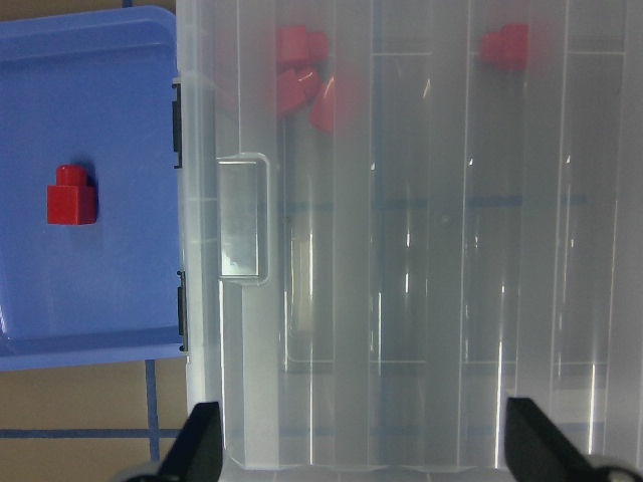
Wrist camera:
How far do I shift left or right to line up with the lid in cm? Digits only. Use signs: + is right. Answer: -25.3
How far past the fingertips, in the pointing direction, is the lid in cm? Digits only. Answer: 31.1
